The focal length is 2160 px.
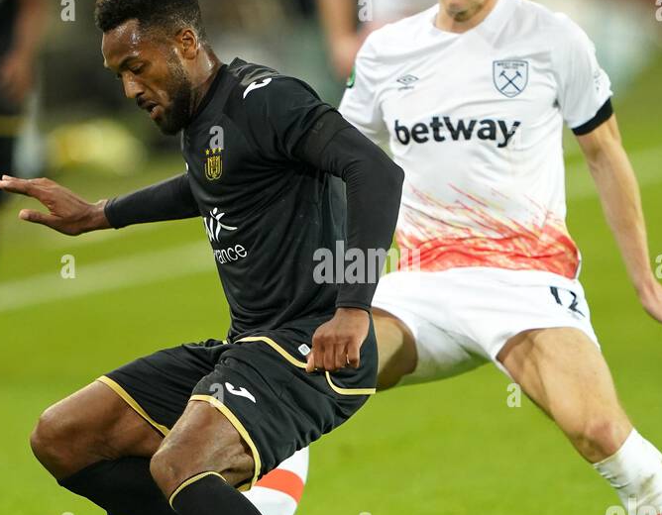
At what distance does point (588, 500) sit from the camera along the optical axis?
8.29 metres

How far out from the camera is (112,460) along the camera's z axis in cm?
612

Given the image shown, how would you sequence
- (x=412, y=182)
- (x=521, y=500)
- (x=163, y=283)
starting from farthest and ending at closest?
(x=163, y=283) → (x=521, y=500) → (x=412, y=182)

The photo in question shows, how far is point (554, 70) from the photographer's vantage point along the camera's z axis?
22.0ft

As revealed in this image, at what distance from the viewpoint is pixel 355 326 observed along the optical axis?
5.61 metres

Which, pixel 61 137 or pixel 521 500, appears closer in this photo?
pixel 521 500

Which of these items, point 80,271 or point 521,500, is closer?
point 521,500

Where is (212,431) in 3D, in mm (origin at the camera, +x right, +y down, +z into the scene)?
(-310, 455, 5652)

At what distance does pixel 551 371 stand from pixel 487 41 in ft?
3.67

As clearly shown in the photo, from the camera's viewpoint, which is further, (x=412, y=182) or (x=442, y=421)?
(x=442, y=421)

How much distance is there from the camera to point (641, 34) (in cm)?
2238

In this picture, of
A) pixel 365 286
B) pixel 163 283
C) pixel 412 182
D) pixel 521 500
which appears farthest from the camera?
pixel 163 283

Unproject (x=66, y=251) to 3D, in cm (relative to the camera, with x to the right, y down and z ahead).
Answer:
(-182, -4, 1494)

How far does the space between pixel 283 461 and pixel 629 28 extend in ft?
52.0

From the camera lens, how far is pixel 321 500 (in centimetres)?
844

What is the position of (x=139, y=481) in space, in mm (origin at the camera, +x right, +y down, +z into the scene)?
(-543, 636, 6116)

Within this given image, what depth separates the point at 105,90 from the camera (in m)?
18.7

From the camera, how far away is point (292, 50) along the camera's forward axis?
19.7 metres

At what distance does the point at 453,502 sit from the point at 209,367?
8.02 ft

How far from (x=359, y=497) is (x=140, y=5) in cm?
321

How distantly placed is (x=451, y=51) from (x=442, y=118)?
0.22m

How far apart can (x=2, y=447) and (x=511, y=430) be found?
2.25 m

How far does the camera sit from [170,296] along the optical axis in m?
13.1
